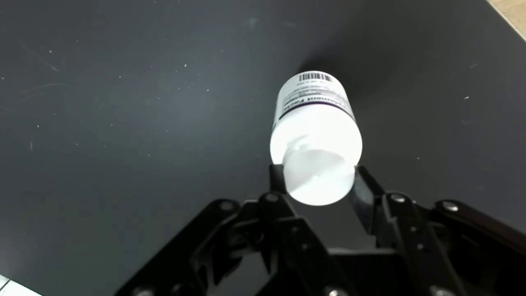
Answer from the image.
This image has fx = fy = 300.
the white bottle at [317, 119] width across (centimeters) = 5
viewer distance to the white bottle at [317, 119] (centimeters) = 16
